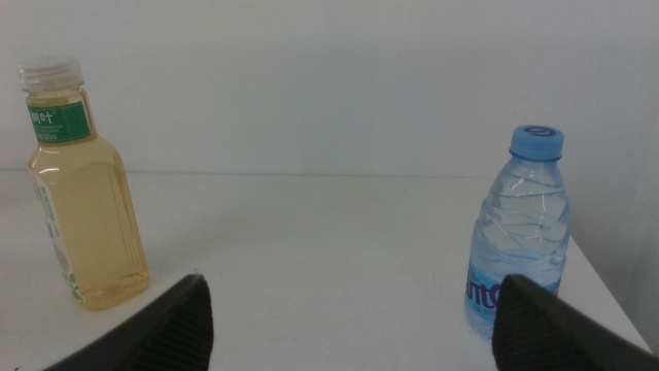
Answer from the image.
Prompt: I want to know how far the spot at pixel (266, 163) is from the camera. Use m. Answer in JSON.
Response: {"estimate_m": 0.660}

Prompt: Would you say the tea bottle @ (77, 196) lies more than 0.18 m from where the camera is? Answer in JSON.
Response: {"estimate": true}

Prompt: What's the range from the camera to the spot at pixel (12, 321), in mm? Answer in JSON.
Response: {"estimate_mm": 379}

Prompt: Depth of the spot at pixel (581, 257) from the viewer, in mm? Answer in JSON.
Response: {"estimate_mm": 464}

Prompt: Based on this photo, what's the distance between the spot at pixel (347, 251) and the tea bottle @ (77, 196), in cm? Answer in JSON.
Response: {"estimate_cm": 24.7}

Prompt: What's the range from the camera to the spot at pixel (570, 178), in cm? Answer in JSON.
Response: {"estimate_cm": 62.8}

